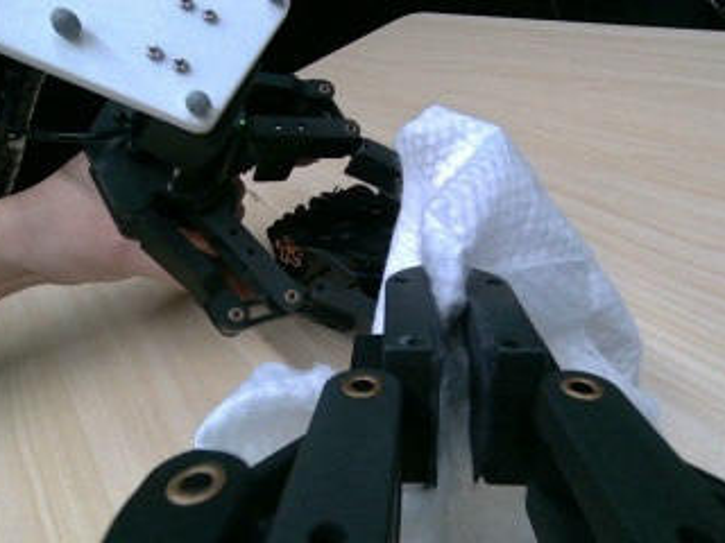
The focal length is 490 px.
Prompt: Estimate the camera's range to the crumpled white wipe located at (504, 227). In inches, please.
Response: 4.6 inches

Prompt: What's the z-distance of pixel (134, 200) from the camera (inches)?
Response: 7.1 inches

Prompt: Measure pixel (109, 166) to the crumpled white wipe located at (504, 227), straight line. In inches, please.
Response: 5.5 inches

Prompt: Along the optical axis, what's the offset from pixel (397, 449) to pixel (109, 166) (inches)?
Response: 4.8 inches

